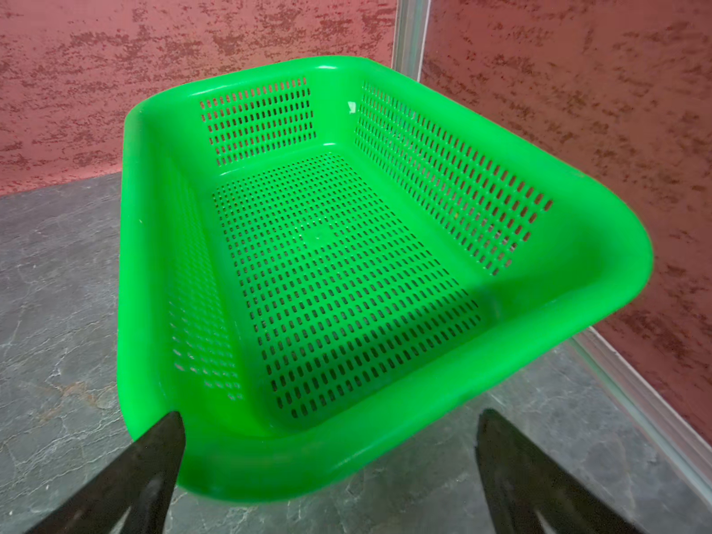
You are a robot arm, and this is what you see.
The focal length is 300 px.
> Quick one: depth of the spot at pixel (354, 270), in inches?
~10.5 in
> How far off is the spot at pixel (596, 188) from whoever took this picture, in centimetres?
~19.0 cm
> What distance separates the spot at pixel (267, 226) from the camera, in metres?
~0.296 m
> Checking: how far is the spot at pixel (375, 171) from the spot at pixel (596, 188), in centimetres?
~20.7 cm
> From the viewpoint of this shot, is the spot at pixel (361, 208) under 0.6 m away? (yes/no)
yes
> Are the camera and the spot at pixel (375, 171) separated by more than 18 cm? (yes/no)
yes
